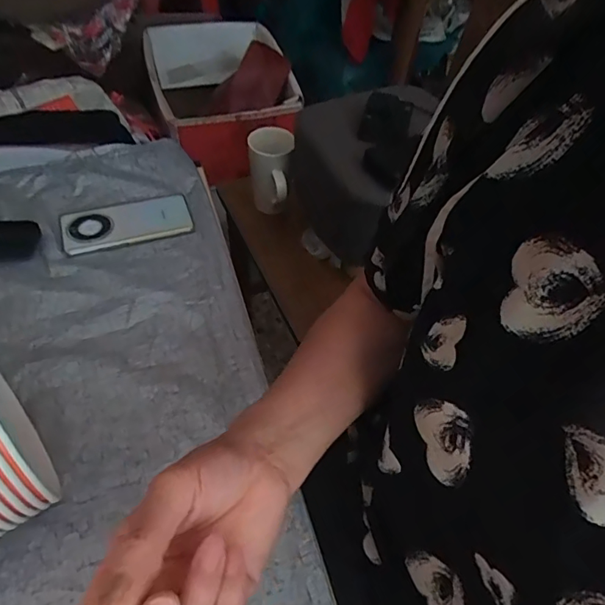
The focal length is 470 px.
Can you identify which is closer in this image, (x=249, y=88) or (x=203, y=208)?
(x=203, y=208)

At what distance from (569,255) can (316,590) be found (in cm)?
32.0

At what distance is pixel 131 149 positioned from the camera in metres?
0.712

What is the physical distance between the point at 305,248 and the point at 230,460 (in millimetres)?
642

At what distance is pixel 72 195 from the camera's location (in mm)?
645

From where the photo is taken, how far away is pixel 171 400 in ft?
1.559

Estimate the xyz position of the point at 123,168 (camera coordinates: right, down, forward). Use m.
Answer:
(-0.263, -0.197, 0.697)

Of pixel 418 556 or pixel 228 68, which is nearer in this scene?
pixel 418 556

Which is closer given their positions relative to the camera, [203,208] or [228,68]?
[203,208]

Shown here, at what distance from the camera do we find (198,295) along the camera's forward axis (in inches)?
22.00

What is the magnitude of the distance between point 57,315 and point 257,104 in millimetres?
1114

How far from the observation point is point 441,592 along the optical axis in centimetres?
32.9

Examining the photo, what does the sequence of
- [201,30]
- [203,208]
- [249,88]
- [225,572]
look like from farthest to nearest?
[201,30] → [249,88] → [203,208] → [225,572]

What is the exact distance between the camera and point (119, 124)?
100.2 centimetres

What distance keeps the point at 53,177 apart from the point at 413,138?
1.730 feet

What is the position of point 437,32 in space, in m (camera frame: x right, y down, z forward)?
(0.500, -1.001, 1.758)

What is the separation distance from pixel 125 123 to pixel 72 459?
2.673 ft

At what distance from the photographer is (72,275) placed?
0.554 meters

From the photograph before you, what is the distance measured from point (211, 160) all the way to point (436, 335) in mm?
967

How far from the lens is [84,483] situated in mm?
419

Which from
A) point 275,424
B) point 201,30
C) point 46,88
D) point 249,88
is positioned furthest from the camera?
point 201,30

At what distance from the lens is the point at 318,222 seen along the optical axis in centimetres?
87.1

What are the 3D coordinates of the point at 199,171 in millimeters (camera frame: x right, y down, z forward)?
(-157, -199, 721)
